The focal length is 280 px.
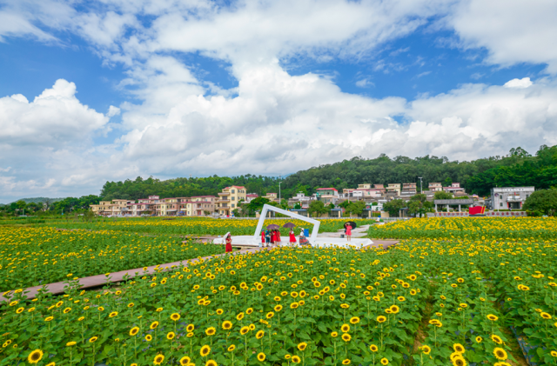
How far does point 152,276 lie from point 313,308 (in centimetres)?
403

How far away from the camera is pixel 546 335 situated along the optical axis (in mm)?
3598

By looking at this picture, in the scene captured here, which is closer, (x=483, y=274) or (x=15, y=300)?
(x=15, y=300)

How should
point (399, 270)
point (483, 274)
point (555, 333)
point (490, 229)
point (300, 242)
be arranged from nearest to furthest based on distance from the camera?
point (555, 333), point (399, 270), point (483, 274), point (300, 242), point (490, 229)

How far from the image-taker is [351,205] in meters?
54.6

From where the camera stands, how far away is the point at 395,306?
3818 mm

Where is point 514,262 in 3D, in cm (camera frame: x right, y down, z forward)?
(541, 181, 646)

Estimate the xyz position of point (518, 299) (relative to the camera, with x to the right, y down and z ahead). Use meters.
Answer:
(4.09, 1.99, 4.82)

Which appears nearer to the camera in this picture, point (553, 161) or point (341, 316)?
point (341, 316)

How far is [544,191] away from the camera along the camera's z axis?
34719 mm

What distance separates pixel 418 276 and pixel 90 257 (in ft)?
34.8

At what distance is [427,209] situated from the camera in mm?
49438

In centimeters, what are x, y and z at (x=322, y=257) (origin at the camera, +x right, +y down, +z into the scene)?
(117, 199, 749)

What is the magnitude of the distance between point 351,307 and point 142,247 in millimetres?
10999

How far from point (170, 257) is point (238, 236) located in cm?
749

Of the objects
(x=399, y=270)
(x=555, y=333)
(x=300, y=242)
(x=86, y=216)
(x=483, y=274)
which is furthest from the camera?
(x=86, y=216)

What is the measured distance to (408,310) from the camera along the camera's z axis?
4617 mm

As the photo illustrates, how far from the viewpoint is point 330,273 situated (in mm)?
6191

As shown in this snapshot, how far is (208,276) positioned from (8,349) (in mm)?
3033

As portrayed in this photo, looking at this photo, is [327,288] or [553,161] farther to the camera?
[553,161]

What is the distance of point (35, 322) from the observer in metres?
4.17

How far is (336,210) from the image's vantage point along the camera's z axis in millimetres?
64438

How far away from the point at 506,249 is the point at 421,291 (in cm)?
444
